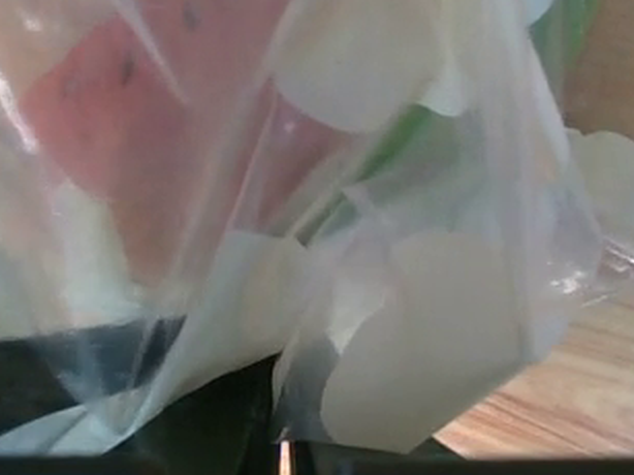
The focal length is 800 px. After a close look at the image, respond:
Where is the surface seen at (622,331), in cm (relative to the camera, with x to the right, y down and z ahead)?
(5.5, 1.7, 14.5)

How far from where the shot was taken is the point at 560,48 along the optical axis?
0.454 ft

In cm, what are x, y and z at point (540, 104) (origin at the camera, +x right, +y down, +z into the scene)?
(4.0, -2.4, 14.5)

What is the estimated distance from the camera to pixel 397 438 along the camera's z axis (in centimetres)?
8.5

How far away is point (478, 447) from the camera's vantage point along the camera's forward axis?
173 millimetres

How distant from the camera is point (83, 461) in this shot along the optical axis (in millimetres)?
34

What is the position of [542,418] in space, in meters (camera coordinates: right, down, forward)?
(0.045, 0.036, 0.162)

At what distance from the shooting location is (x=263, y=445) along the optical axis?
3.39 inches

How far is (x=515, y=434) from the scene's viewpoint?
0.167m

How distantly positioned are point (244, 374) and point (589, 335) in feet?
0.243

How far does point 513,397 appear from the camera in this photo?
0.534 feet

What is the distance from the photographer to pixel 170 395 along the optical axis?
0.316 feet

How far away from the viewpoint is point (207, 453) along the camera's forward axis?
0.261 feet
